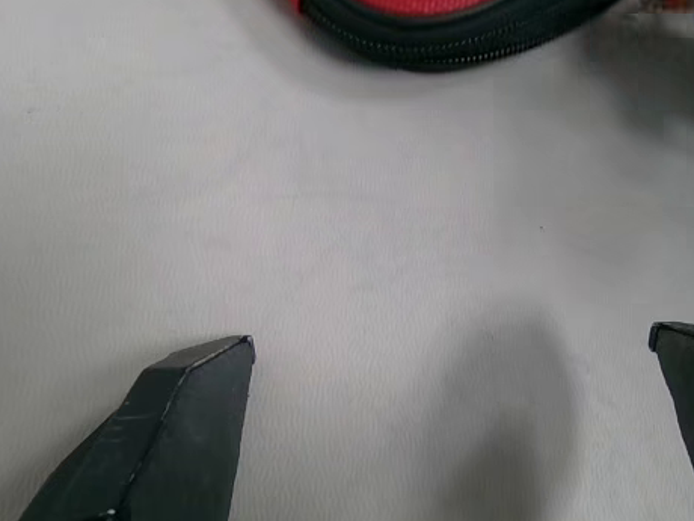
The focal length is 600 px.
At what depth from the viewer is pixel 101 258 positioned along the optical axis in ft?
0.38

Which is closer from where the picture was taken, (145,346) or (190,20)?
(145,346)

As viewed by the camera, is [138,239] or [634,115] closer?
[138,239]

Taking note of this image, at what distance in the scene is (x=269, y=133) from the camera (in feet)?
0.45

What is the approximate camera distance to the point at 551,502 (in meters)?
0.11

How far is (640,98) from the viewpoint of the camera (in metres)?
0.17

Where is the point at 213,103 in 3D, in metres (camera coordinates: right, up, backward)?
(-0.030, 0.035, -0.138)

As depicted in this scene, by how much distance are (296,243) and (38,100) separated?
0.06 meters

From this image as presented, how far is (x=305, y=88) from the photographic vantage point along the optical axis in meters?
0.14

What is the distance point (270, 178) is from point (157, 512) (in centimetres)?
8.0

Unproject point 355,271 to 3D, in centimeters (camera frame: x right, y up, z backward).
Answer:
(0.2, -0.2, -12.4)

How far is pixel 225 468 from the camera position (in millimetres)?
84

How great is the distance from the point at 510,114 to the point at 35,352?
0.398 ft

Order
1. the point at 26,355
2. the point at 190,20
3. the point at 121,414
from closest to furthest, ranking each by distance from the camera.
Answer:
the point at 121,414 → the point at 26,355 → the point at 190,20

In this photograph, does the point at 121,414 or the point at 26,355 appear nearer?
the point at 121,414

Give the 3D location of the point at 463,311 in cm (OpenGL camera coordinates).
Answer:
(2.5, -1.1, -12.4)

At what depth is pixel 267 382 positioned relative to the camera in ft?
0.36

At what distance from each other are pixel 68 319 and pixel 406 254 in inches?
2.59

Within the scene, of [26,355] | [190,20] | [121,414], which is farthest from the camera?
[190,20]

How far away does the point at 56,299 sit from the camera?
109 mm

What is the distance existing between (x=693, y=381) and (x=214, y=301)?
0.08m

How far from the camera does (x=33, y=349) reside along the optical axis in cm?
10.4

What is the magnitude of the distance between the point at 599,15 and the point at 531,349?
0.12 metres
